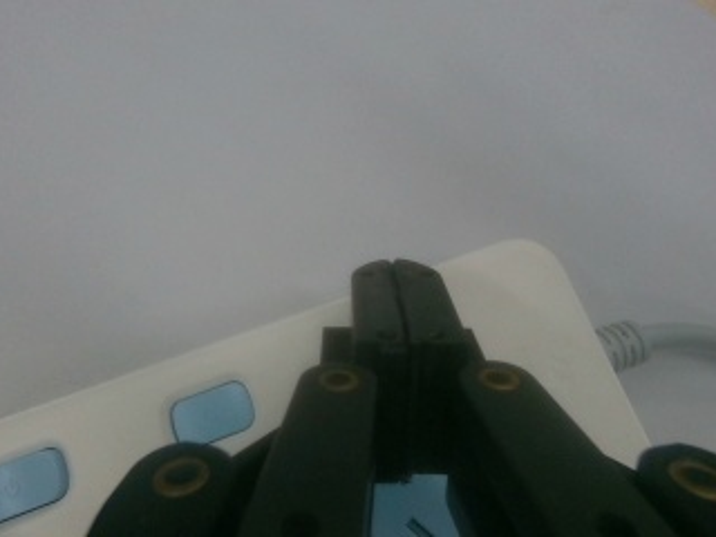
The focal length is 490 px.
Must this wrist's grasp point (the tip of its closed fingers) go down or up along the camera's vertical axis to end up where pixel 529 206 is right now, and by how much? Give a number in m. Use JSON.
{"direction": "up", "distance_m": 0.029}

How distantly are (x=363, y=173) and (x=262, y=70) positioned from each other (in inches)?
2.06

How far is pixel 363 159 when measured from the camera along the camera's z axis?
163 millimetres

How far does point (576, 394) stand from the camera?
0.116m

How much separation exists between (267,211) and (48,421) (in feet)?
0.270

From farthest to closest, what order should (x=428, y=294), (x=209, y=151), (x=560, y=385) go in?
(x=209, y=151), (x=560, y=385), (x=428, y=294)

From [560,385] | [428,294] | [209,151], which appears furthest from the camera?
[209,151]

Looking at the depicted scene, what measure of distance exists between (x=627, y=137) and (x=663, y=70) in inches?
1.33

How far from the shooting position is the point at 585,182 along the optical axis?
0.546ft

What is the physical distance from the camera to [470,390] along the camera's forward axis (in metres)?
0.071

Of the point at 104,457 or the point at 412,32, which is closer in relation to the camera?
the point at 104,457

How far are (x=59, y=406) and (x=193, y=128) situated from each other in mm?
96

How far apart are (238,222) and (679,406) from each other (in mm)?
145

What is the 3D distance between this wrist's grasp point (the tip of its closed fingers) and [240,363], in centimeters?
3.7

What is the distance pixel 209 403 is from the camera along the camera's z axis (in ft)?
0.358

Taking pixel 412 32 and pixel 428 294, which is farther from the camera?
pixel 412 32

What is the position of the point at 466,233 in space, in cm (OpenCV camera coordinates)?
(3.5, -1.1, 15.8)

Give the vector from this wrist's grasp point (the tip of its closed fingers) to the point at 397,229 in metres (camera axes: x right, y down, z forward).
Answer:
(0.006, -0.021, 0.044)

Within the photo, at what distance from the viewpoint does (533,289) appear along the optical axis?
0.123 meters

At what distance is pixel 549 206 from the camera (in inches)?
6.42

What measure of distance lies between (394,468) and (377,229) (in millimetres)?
88

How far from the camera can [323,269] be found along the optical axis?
5.96 inches

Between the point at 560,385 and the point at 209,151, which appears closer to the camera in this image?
the point at 560,385

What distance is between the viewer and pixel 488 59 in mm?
177

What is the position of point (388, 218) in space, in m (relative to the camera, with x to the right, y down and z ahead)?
(0.010, -0.016, 0.158)

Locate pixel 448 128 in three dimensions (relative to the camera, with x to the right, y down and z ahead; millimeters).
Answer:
(31, -48, 168)

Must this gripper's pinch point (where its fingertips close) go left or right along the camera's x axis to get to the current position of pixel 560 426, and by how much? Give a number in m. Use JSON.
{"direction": "right", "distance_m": 0.020}
